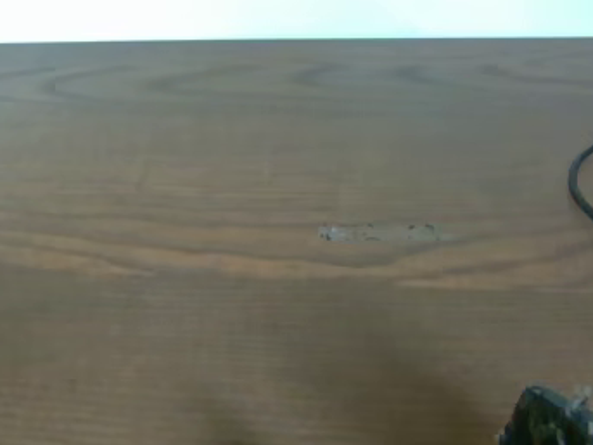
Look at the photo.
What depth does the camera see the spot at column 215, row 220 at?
Roughly 0.366 meters from the viewpoint.
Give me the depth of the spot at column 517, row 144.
The spot at column 517, row 144 sits about 0.443 meters away.
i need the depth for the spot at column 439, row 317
0.311 meters, roughly.
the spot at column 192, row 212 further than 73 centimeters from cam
no
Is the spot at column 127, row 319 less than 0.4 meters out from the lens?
yes
